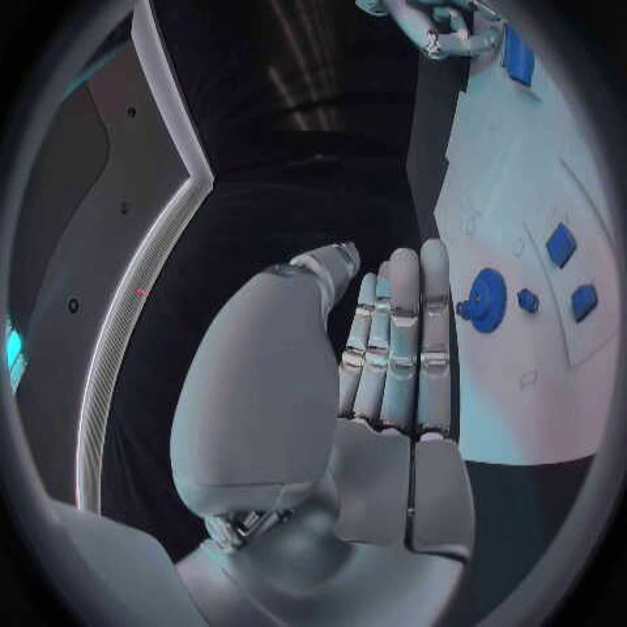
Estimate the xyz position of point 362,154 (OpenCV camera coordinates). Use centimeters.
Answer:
(31.5, -85.0, 96.9)

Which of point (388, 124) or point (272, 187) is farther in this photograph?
point (272, 187)

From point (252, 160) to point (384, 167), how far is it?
99.3 cm

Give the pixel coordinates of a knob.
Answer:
(485, 298)

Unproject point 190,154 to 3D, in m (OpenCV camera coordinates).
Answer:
(-1.012, -1.029, 0.982)

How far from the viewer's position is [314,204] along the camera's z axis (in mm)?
933

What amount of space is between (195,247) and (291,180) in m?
0.781

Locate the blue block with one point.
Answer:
(516,55)

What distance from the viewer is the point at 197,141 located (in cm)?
93.7

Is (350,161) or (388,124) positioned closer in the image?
(388,124)

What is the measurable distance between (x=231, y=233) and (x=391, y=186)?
3.294ft

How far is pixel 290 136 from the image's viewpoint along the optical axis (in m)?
0.961

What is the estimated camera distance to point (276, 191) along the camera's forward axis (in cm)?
105.5

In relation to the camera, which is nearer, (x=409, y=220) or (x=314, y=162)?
(x=409, y=220)

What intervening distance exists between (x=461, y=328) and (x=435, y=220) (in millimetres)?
211

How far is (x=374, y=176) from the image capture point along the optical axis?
922 mm

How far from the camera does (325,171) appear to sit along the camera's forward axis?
1020mm

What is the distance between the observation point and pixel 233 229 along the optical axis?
101.3cm

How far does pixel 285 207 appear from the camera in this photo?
97.7cm
